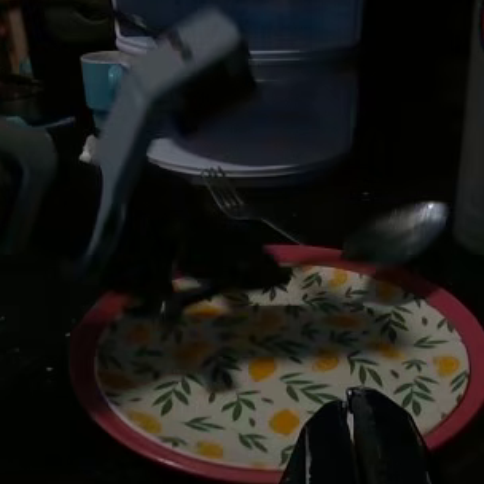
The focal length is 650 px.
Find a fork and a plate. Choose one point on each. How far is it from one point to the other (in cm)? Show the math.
Fork: pixel (220, 187), depth ≈ 55.7 cm
Plate: pixel (212, 395), depth ≈ 31.6 cm
Gap across the image ≈ 15.3 cm
Depth gap = 55.7 − 31.6 = 24.1 cm
Total distance = √(gap across the image² + depth gap²) = √(15.3² + 24.1²) = 28.5 cm
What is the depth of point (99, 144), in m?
0.295
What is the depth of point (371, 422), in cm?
9.1
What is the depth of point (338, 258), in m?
0.430
